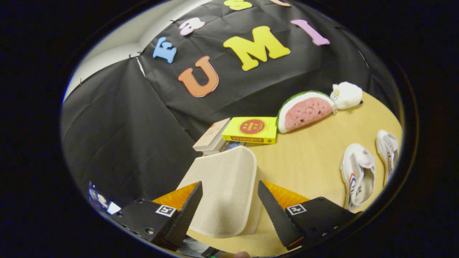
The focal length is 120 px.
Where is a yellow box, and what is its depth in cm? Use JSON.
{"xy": [251, 129], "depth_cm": 54.9}
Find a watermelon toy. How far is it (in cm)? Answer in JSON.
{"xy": [310, 105], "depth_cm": 40.1}
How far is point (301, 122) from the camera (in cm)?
43.9
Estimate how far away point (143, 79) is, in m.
0.803
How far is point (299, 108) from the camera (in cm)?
42.0
